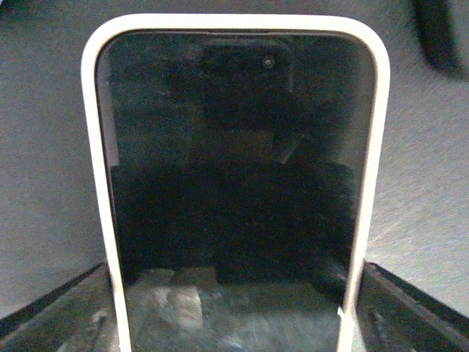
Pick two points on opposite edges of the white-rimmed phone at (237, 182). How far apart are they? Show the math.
True span ≈ 7.7 cm
Edge pixels: (96, 182), (375, 183)
Apparent span = sqrt((375 - 96)^2 + (183 - 182)^2) = 279 px
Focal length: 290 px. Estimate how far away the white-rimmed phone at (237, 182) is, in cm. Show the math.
Depth = focal length * true span / apparent span = 290 * 7.7 / 279 = 8.0 cm
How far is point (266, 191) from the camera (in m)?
0.080
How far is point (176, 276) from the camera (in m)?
0.085
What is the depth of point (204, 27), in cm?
6.8
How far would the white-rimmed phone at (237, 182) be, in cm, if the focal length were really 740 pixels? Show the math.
Depth = focal length * true span / apparent span = 740 * 7.7 / 279 = 20.4 cm
